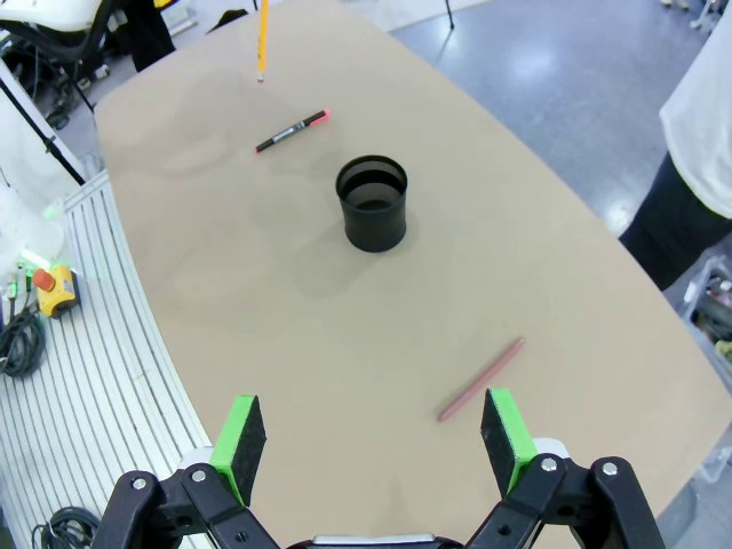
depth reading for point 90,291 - 702 mm.
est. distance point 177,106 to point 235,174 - 245 mm.
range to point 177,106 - 688 mm.
